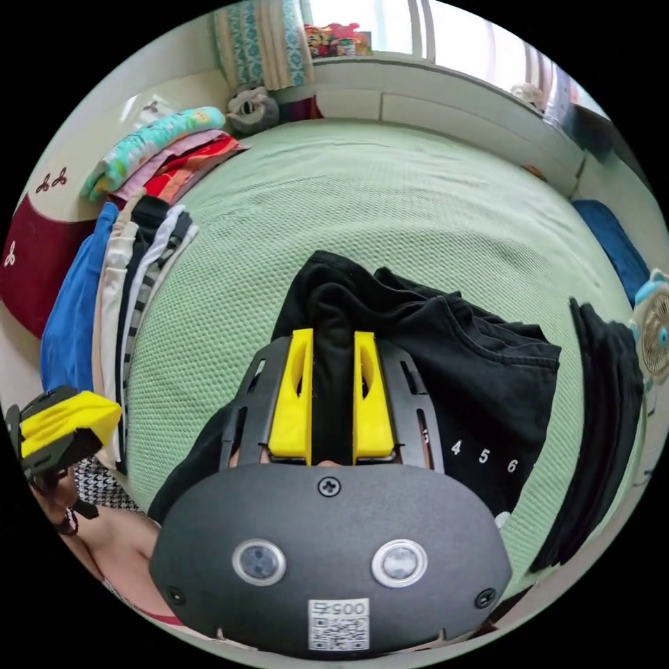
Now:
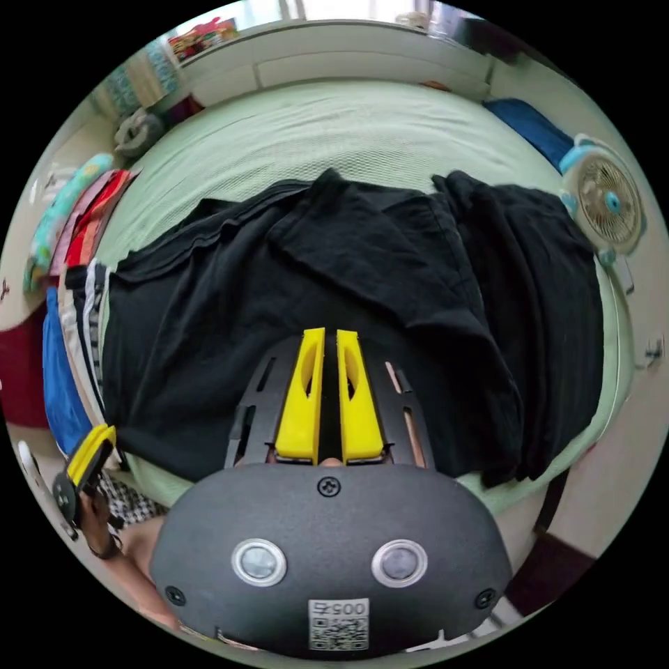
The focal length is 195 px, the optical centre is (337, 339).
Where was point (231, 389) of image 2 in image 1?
hidden
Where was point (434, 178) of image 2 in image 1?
[575, 302]
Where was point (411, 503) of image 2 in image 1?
on the gripper
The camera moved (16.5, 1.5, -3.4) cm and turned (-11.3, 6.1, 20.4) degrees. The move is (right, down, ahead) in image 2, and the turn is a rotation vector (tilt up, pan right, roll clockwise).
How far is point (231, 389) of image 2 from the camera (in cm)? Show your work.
In image 1: hidden, so can't triangulate
Depth by eye ≈ 18.4 cm
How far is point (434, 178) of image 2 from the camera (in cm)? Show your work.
In image 1: (575, 302)
Lens distortion: too large to triangulate
Depth by eye ≈ 19.7 cm
